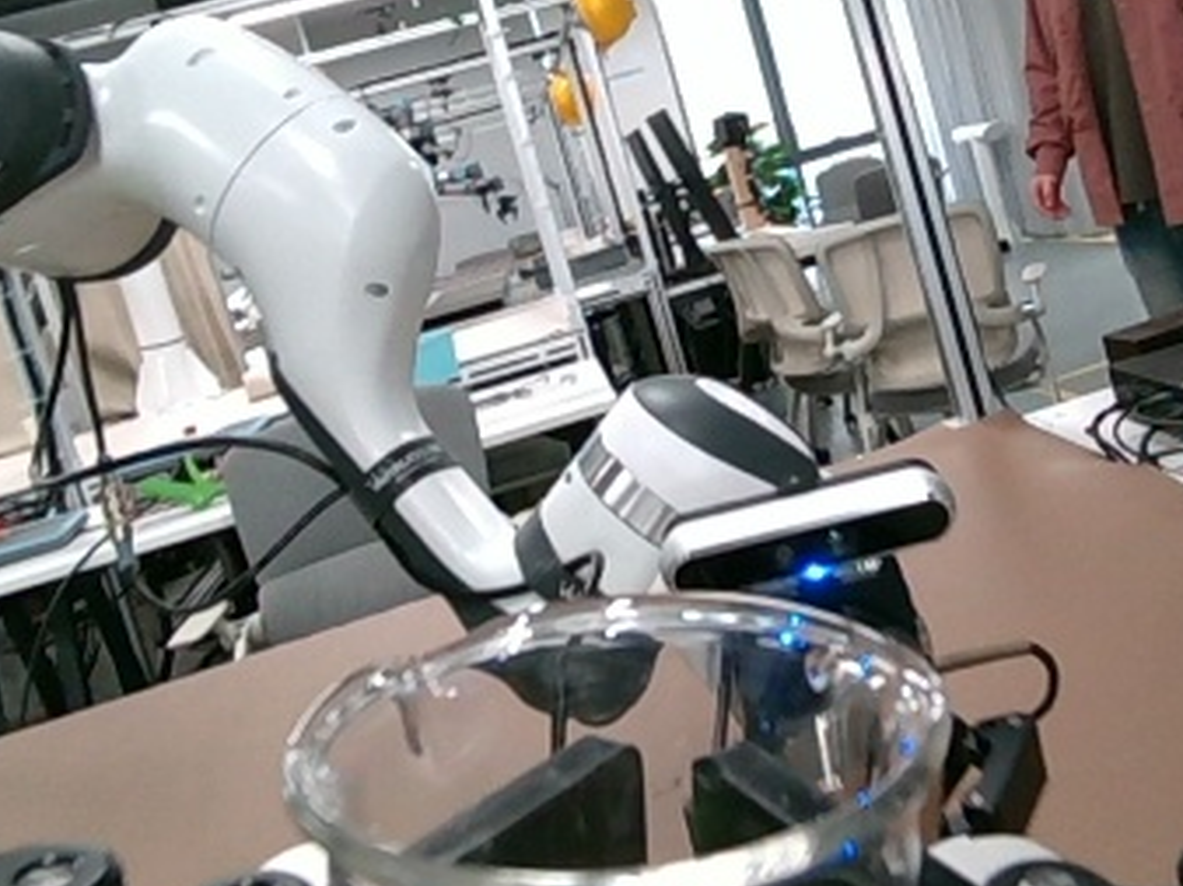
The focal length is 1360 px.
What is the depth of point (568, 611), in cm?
14.7
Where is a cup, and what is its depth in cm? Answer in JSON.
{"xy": [624, 824], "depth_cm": 13.5}
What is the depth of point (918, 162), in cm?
148.3
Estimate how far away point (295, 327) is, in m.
0.560
